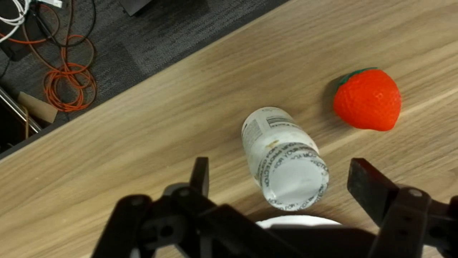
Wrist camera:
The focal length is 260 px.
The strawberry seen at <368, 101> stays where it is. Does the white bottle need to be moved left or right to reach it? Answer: right
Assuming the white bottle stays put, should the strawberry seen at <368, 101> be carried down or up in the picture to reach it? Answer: down
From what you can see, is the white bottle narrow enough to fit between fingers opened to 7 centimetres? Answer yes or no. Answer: Yes
